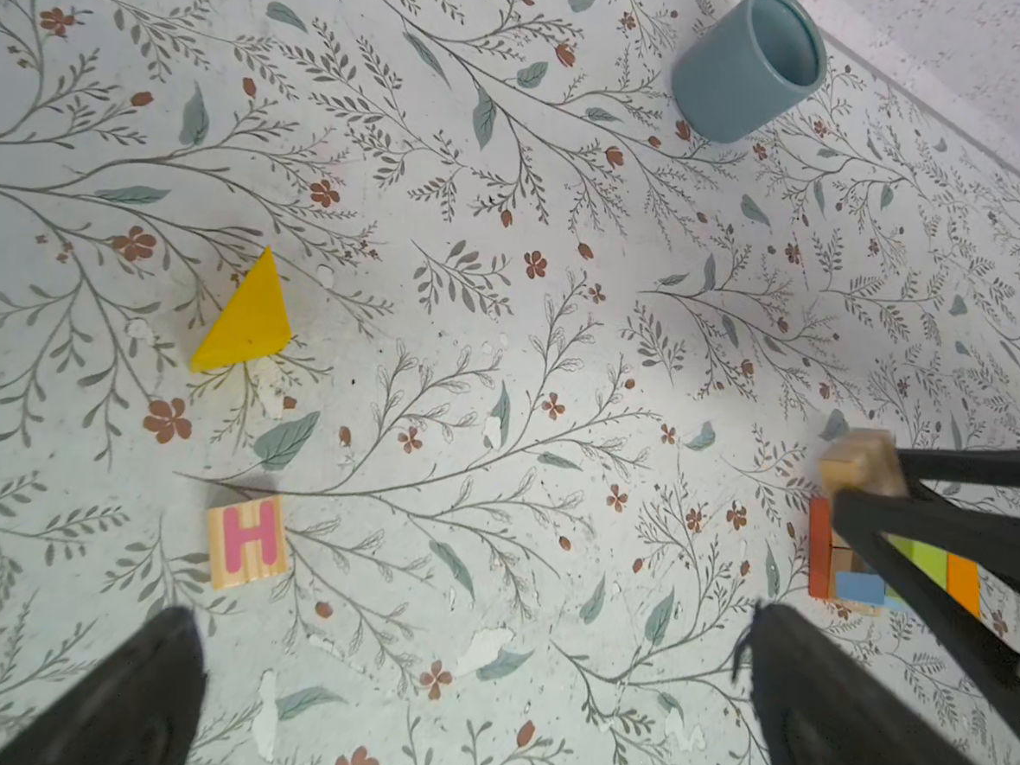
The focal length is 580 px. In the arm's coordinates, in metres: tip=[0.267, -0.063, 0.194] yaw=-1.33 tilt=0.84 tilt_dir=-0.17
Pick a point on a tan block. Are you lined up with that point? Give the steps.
Tan block: pixel (862, 462)
Going straight down, the gripper lands at: (304, 546)
Gap right in the image ≈ 0.175 m
Gap up in the image ≈ 0.030 m
Image right, in the arm's axes = (cos(yaw), sin(yaw)) = (cos(-1.33), sin(-1.33)) = (0.238, -0.971)
Image up, in the arm's axes = (-sin(yaw), cos(yaw)) = (0.971, 0.238)
Move = gap right * image right + gap up * image up = 0.175 * (0.238, -0.971) + 0.030 * (0.971, 0.238) = (0.071, -0.163) m
New position = tip + move = (0.267, -0.063) + (0.071, -0.163) = (0.338, -0.226) m
Length of the move = sqrt(0.071^2 + (-0.163)^2) = 0.178 m
Lined up (within 0.02 m)? 0.178 >= 0.02, so no
